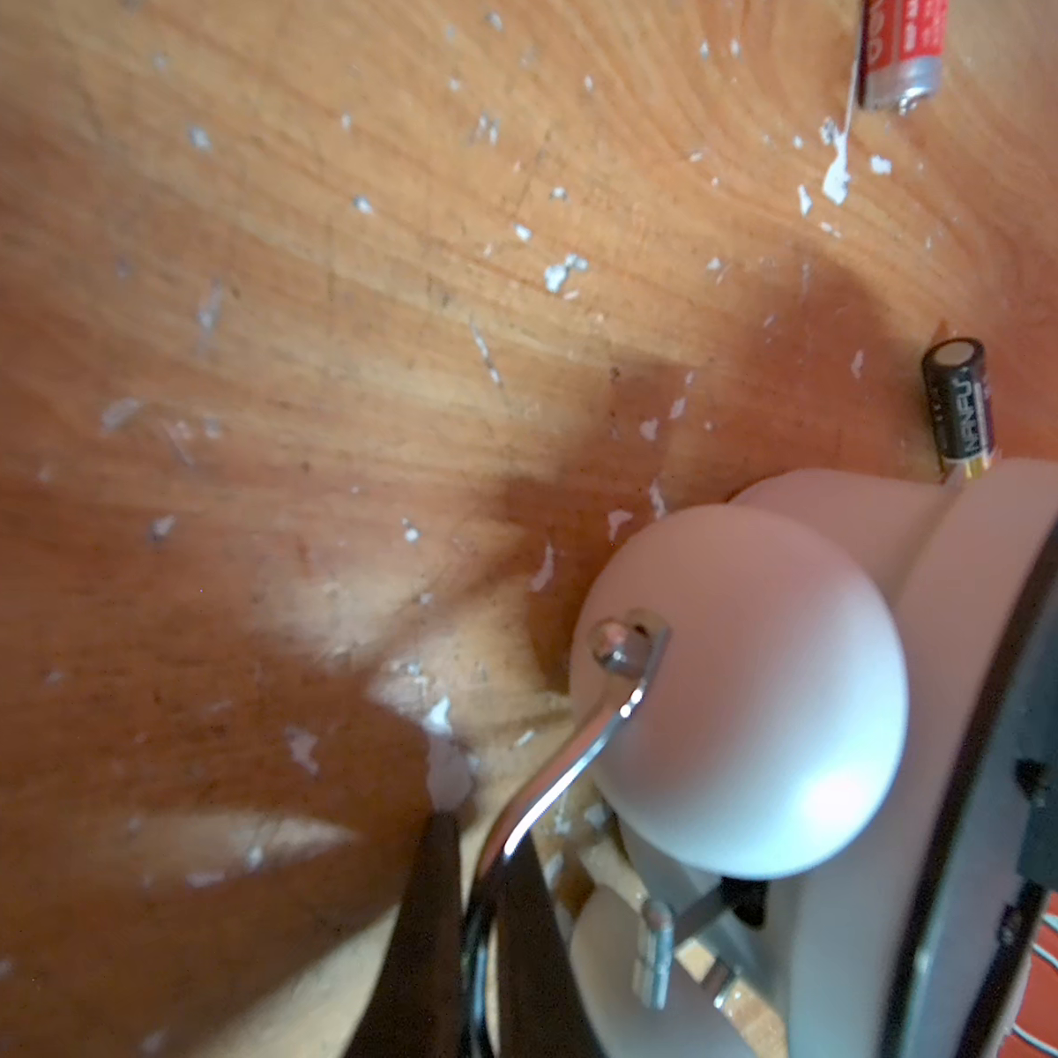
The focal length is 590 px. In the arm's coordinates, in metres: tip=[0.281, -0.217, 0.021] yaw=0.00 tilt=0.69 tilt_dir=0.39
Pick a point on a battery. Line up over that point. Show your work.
Battery: pixel (901, 46)
Going straight down, the gripper lands at: (472, 827)
Gap right in the image ≈ 0.100 m
Gap up in the image ≈ 0.129 m
Image right, in the arm's axes = (cos(yaw), sin(yaw)) = (cos(0.00), sin(0.00)) = (1.000, 0.000)
Image up, in the arm's axes = (-sin(yaw), cos(yaw)) = (0.000, 1.000)
Move = gap right × image right + gap up × image up = 0.100 × (1.000, 0.000) + 0.129 × (0.000, 1.000) = (0.100, 0.129) m
Target = tip + move = (0.281, -0.217) + (0.100, 0.129) = (0.381, -0.088) m
Length of the move = √(0.100² + 0.129²) = 0.163 m
Lined up already (within 0.02 m)? 0.163 ≥ 0.02, so no
